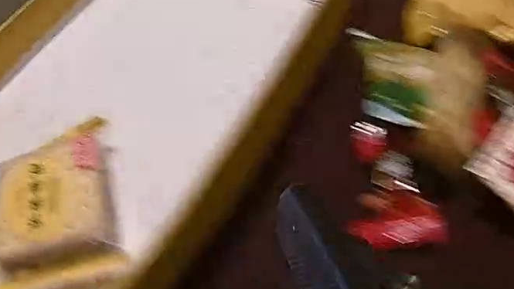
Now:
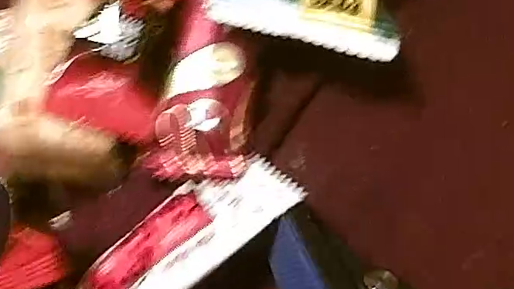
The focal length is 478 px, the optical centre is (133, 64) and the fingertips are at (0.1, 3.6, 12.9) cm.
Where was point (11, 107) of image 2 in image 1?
[434, 117]
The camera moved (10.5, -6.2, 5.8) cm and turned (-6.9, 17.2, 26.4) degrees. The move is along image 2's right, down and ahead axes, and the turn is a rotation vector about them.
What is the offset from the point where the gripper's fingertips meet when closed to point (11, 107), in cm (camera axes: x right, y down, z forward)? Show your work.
In image 1: (434, 117)
Lens distortion: too large to triangulate
Depth by eye ≈ 14.3 cm
Right of the camera = (x - centre x) × depth / focal length = (11 - 133) × 14.3 / 478 = -3.6 cm
Down from the camera = (y - centre y) × depth / focal length = (107 - 64) × 14.3 / 478 = 1.3 cm
From the fingertips = (right, down, depth) - fingertips = (-3.6, 1.3, 14.3) - (0.1, 3.6, 12.9) = (-3.7, -2.3, 1.4) cm
Between the fingers? no
